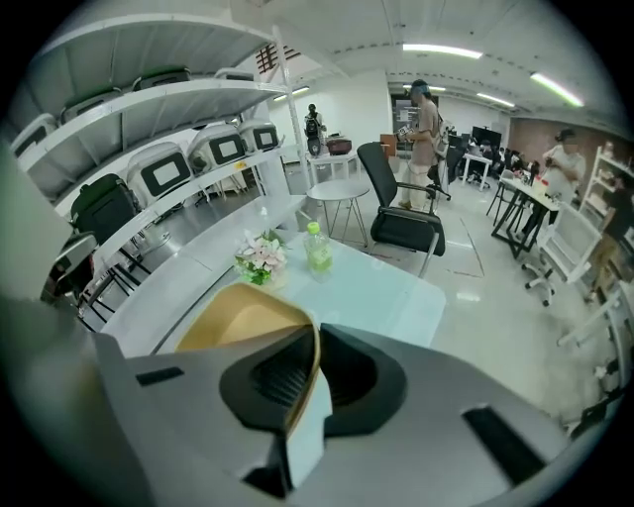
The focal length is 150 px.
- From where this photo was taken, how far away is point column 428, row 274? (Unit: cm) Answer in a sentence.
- Looking through the camera, point column 428, row 274 is about 114.3 centimetres away.
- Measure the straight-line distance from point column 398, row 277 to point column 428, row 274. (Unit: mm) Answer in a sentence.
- Between point column 398, row 277 and point column 428, row 274, the distance is 1038 millimetres.
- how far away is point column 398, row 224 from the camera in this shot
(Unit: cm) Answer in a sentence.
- Point column 398, row 224 has a depth from the camera of 96.4 centimetres.
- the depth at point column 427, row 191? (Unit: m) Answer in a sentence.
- Seen from the camera, point column 427, row 191 lies at a depth of 0.966 metres.
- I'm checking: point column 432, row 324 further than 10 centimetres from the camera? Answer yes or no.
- yes
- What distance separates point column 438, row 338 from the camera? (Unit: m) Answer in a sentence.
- The range from the camera to point column 438, row 338 is 0.756 metres.
